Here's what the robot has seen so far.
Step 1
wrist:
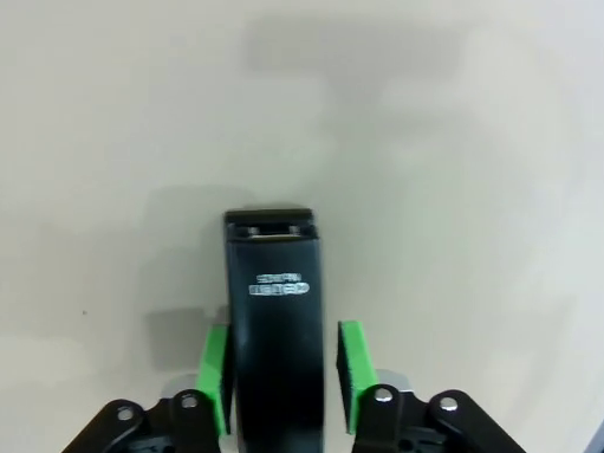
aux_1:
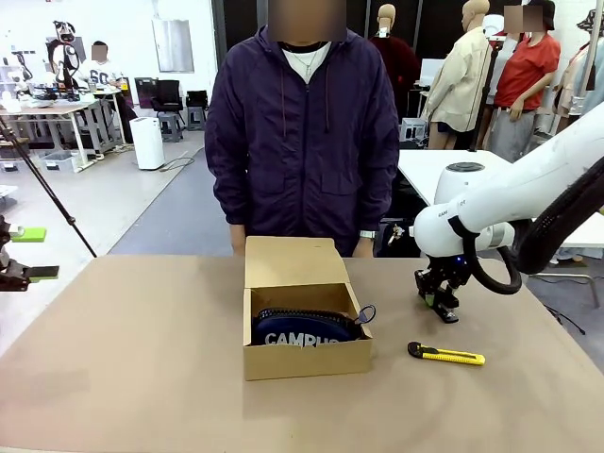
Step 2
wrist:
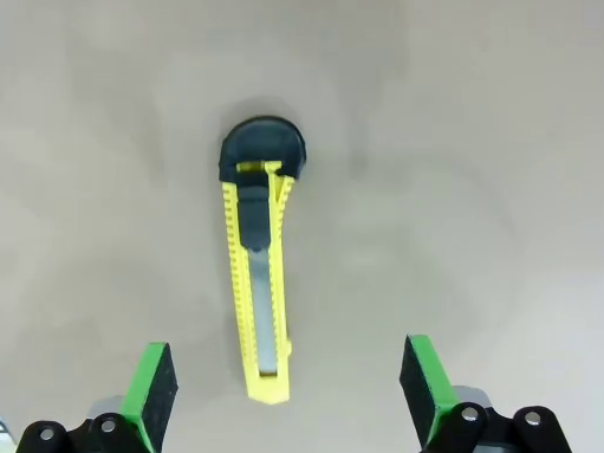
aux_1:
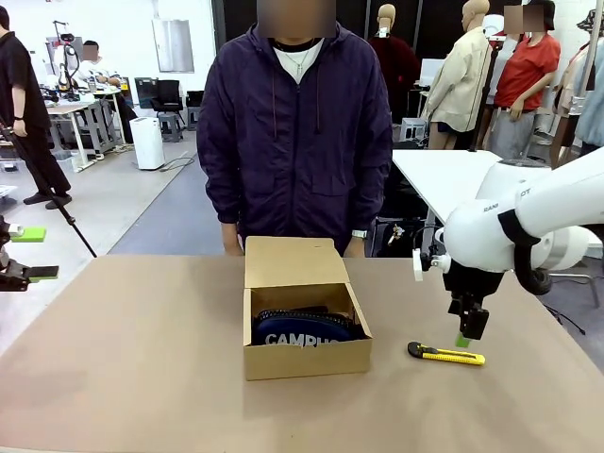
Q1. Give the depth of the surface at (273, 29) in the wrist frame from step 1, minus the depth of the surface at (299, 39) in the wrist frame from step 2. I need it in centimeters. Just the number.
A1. -4.0

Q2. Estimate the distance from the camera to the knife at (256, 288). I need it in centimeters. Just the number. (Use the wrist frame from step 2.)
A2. 20.3

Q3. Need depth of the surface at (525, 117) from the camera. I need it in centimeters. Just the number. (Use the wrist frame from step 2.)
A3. 19.5

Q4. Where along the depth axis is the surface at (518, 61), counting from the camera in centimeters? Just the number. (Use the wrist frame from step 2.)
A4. 18.6

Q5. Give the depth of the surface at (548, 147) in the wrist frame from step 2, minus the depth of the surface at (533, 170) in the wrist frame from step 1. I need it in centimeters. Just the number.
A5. 3.3

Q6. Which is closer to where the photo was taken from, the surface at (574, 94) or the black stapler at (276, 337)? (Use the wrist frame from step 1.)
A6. black stapler at (276, 337)

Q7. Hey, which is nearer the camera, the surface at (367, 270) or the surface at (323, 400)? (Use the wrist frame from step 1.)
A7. surface at (323, 400)

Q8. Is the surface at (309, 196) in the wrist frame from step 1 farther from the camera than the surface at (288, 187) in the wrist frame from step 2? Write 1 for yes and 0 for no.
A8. 0

